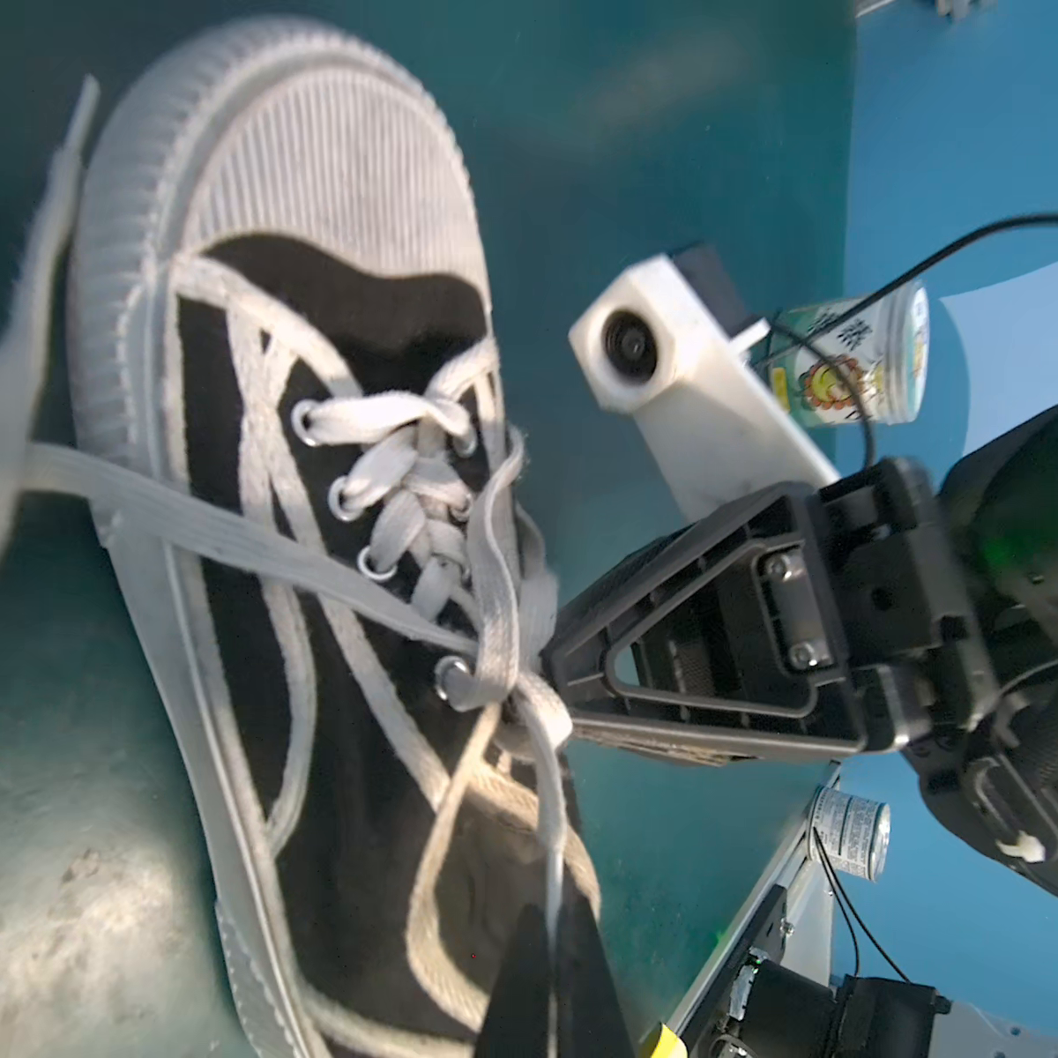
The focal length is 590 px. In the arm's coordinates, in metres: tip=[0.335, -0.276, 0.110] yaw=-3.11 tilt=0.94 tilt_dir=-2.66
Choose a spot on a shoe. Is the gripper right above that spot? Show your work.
Shoe: pixel (293, 465)
Where the gripper would land: (424, 853)
Gap right in the picture ≈ -0.009 m
Gap up in the picture ≈ 0.068 m
Picture right, in the arm's axes = (cos(yaw), sin(yaw)) = (cos(-3.11), sin(-3.11)) = (-1.000, -0.032)
Picture up, in the arm's axes = (-sin(yaw), cos(yaw)) = (0.032, -1.000)
Move = gap right × picture right + gap up × picture up = -0.009 × (-1.000, -0.032) + 0.068 × (0.032, -1.000) = (0.011, -0.068) m
Target = tip + move = (0.335, -0.276) + (0.011, -0.068) = (0.346, -0.344) m
Distance to move = √(0.011² + (-0.068)²) = 0.069 m
Lined up (within 0.02 m)? 0.069 ≥ 0.02, so no
